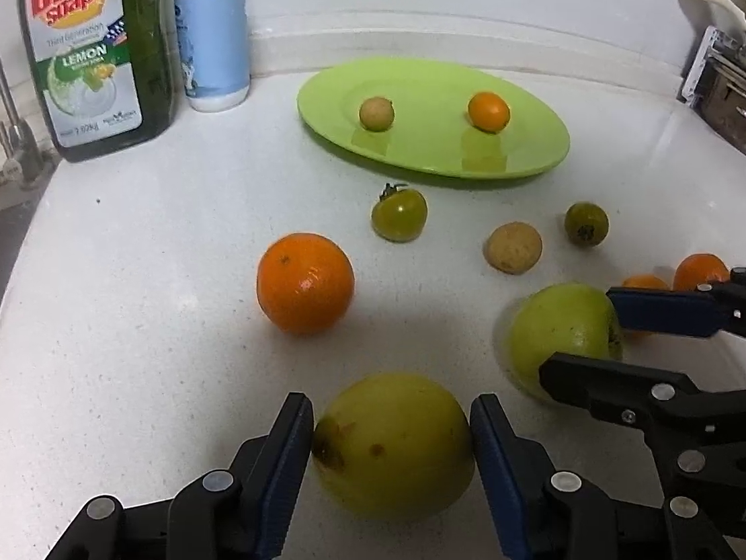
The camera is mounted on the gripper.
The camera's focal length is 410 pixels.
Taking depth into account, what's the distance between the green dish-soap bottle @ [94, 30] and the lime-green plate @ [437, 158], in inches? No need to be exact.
roughly 10 in
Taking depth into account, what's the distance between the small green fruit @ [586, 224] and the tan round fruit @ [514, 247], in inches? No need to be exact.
roughly 2 in
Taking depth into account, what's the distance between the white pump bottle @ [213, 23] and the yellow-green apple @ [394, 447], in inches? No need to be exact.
roughly 13 in
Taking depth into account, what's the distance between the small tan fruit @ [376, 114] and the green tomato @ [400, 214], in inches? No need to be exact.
roughly 4 in
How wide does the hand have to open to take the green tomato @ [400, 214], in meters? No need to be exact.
Probably around 0.03 m.
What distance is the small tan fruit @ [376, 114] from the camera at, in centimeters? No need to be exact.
Roughly 27 cm from the viewpoint.
